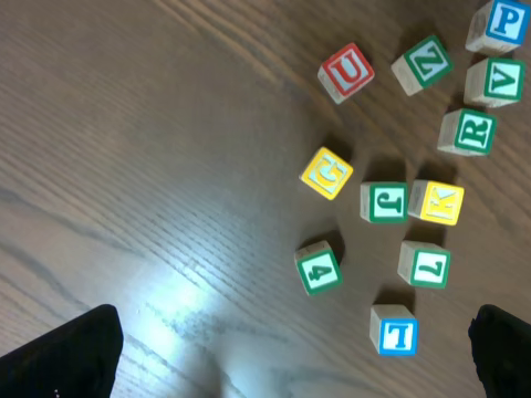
- How wide does the hand have to open to take the yellow block at pixel 441,199 (cm)? No need to be exact. Don't use digits.
- Three centimetres
